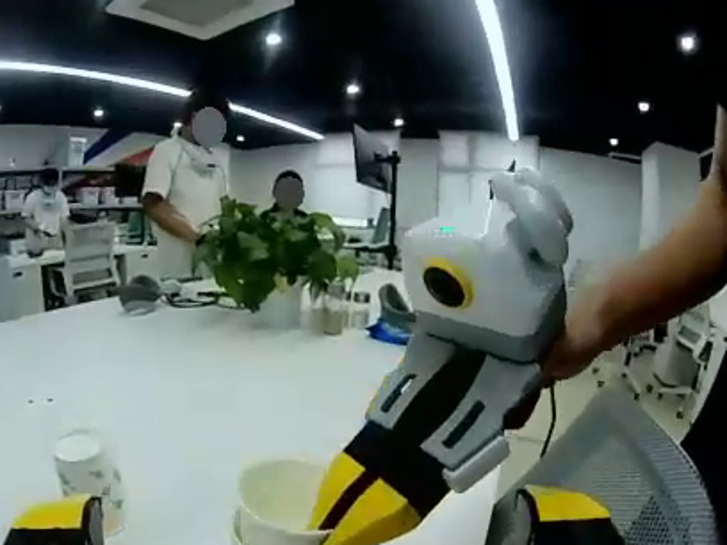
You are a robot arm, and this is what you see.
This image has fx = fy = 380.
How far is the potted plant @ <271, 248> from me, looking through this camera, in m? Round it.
0.82 m
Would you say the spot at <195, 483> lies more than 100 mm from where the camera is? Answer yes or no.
Yes
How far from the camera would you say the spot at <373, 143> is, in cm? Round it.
235 cm
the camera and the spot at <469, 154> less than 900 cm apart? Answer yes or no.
Yes
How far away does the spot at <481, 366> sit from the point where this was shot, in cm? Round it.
18 cm
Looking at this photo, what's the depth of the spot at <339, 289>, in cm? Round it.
89 cm
